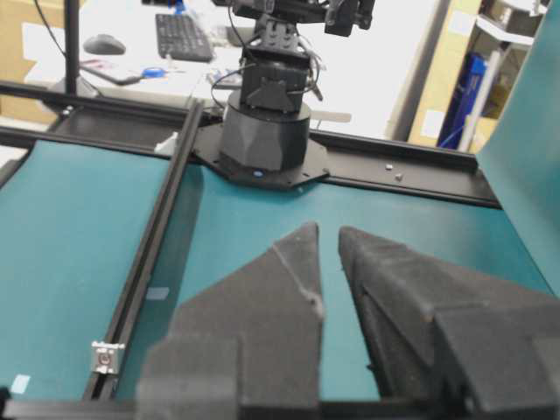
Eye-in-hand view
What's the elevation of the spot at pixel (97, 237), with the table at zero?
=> 0.000 m
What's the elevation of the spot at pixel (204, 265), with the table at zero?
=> 0.000 m
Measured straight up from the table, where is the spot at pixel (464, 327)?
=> 0.331 m
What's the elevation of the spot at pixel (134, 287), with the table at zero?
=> 0.033 m
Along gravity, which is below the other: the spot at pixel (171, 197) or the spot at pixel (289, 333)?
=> the spot at pixel (171, 197)
